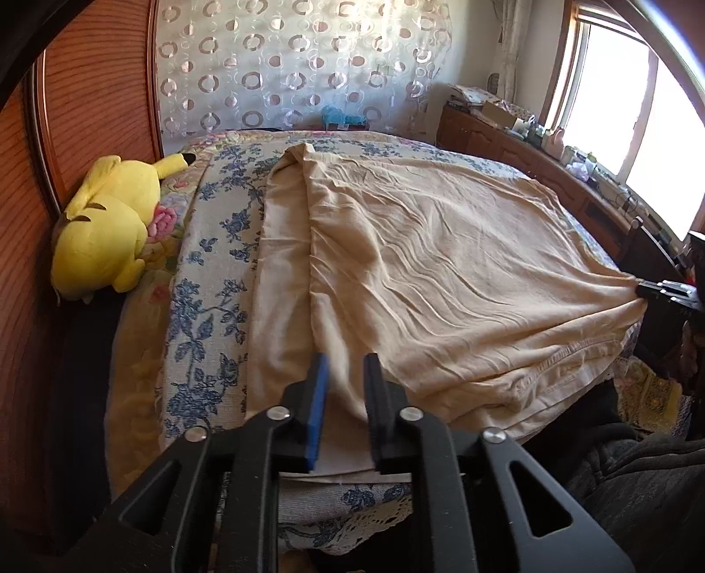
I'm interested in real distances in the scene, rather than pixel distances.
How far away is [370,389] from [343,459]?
0.167ft

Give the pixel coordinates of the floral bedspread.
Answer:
(207,287)

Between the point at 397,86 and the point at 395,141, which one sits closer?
the point at 395,141

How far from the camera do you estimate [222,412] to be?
0.405ft

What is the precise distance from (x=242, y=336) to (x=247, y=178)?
0.706ft

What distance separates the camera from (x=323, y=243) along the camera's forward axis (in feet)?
0.65

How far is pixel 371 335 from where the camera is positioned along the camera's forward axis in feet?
0.49

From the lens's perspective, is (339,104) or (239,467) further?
(339,104)

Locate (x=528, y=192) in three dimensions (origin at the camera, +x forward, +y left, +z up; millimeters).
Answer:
(383, -326, 187)

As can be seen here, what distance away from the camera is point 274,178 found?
28.2cm

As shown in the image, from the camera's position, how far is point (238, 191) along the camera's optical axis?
264 millimetres

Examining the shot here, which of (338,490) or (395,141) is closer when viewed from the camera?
(338,490)

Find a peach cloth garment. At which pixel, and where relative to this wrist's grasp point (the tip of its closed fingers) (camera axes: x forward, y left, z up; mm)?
(441, 265), offset (72, -74, 59)

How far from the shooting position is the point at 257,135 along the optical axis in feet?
3.62

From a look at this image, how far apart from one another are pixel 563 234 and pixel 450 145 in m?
2.05

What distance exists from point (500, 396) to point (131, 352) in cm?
51.7

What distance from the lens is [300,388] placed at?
9.2 cm

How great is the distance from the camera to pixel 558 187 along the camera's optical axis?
1.10m

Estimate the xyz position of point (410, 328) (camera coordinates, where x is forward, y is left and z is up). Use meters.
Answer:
(0.158, -0.038, -0.019)
